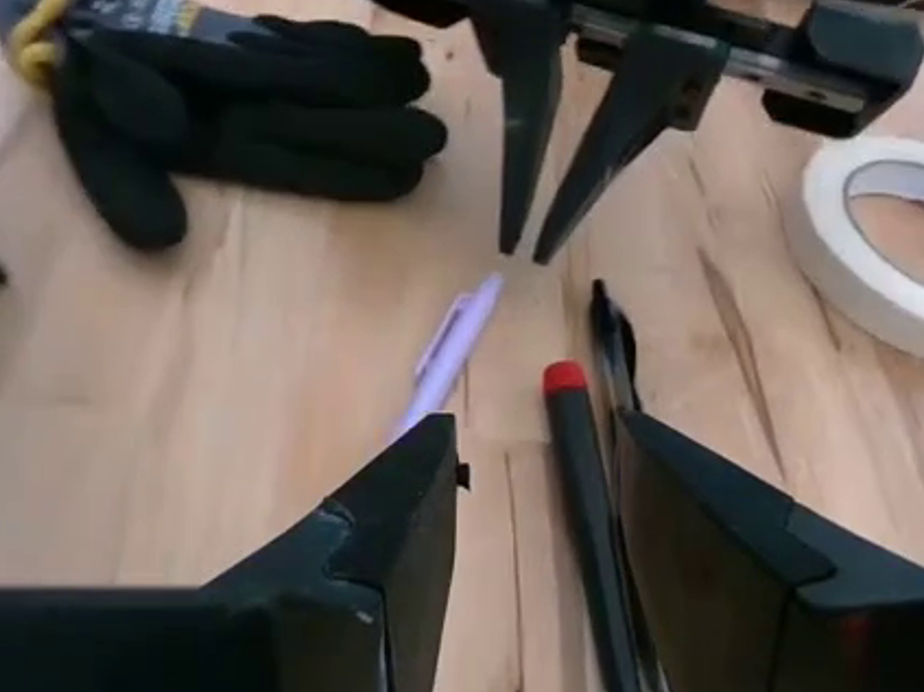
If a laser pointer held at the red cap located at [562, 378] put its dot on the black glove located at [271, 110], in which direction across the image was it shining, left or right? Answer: left
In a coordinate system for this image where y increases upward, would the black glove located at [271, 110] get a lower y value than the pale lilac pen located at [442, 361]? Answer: no
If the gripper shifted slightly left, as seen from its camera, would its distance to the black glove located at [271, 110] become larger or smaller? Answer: smaller
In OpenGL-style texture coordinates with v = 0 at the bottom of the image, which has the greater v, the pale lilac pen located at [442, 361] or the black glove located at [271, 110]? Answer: the black glove
